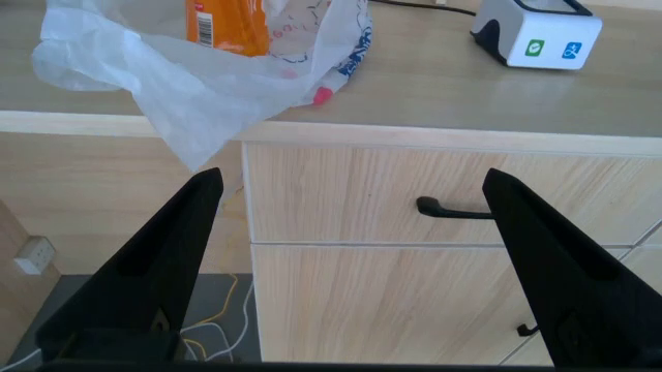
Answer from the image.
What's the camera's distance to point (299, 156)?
Depth: 282 millimetres.
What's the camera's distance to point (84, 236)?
Depth: 1002 millimetres.
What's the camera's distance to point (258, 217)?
Depth: 330 millimetres.
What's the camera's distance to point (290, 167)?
Depth: 291 millimetres.
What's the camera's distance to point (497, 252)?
Depth: 396 millimetres.
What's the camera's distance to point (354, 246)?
Depth: 371 millimetres.
